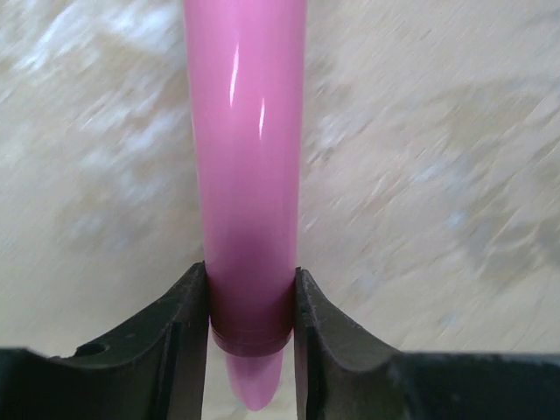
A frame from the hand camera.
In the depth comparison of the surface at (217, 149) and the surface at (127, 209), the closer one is the surface at (217, 149).
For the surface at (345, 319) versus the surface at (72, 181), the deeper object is the surface at (72, 181).
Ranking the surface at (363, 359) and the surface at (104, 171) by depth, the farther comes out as the surface at (104, 171).
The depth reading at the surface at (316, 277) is 17 cm.
